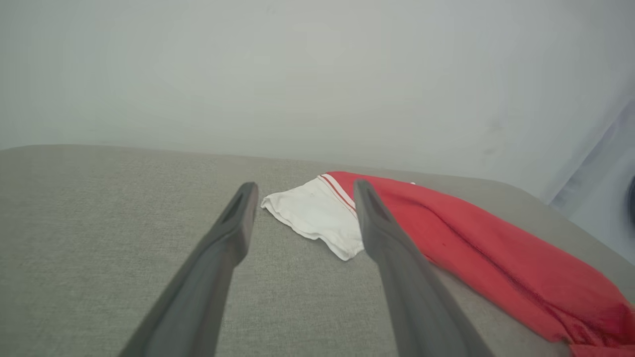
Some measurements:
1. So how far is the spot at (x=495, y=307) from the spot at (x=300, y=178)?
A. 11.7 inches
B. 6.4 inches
A
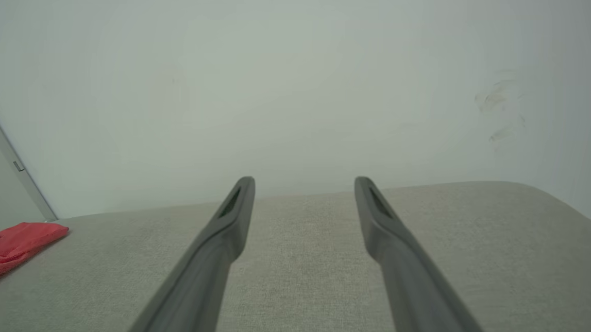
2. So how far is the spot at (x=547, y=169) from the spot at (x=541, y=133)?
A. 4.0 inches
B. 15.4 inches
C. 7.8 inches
A
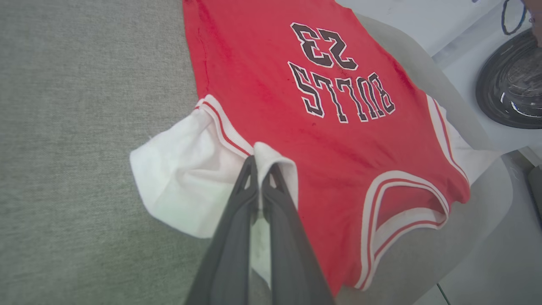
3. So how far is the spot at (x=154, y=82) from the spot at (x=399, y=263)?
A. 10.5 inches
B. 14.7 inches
A
